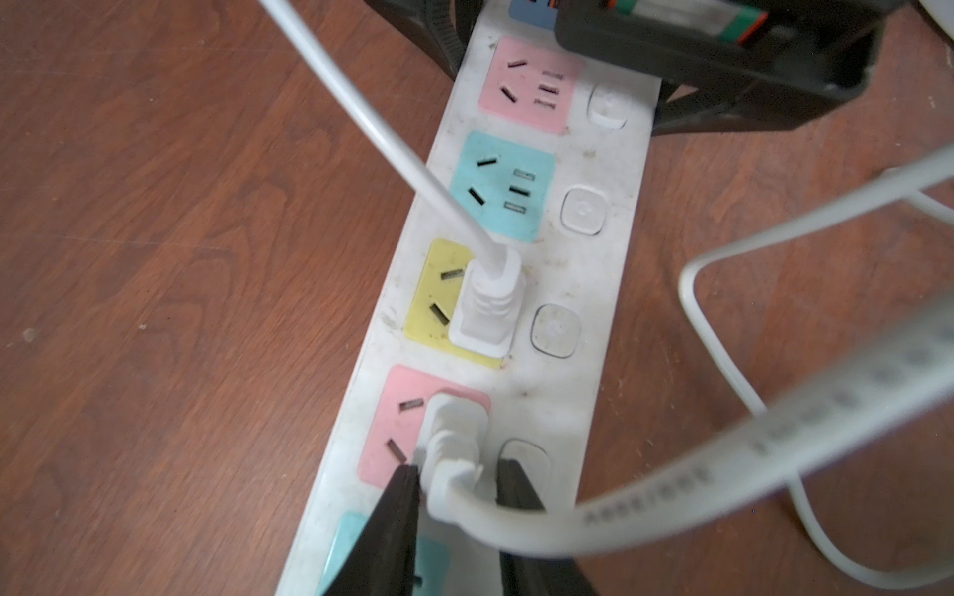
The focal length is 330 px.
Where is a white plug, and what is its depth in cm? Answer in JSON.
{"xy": [455, 416], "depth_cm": 9.7}
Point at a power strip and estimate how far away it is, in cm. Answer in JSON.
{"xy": [571, 214], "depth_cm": 11.6}
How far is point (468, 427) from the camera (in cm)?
9.5
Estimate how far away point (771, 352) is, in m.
0.14
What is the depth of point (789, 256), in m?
0.15
